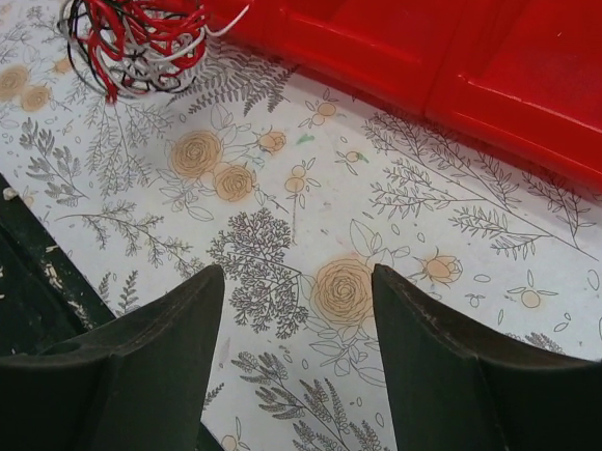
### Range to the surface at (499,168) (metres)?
0.244 metres

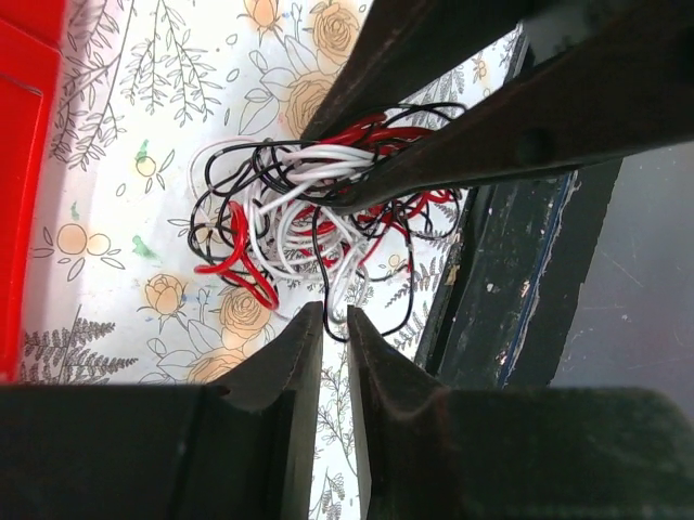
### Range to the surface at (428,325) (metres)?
0.273 metres

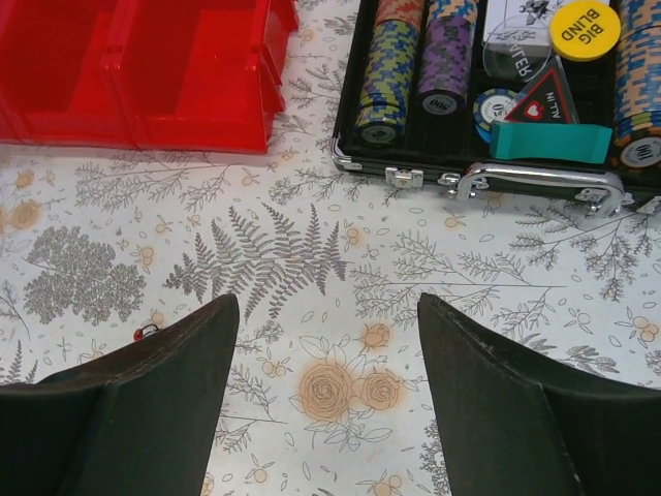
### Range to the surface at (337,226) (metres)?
0.334 metres

